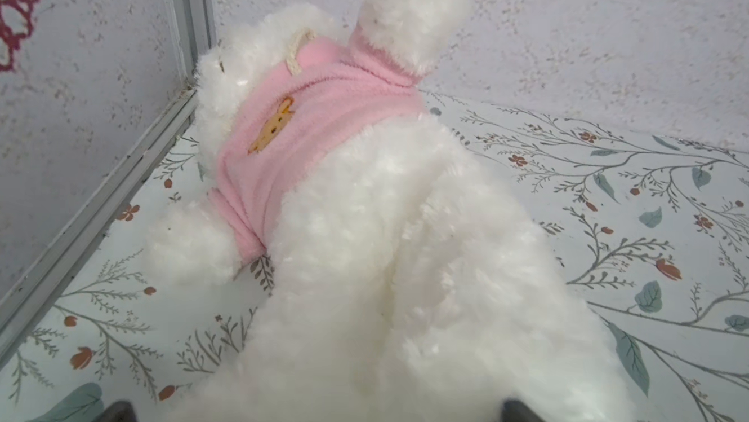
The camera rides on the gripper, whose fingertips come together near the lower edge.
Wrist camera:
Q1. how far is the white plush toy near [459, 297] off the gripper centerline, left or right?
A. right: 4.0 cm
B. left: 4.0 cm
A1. A.

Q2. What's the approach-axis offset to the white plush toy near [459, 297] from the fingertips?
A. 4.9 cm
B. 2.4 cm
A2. B.

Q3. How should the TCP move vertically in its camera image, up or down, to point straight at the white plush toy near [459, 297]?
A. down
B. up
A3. B.

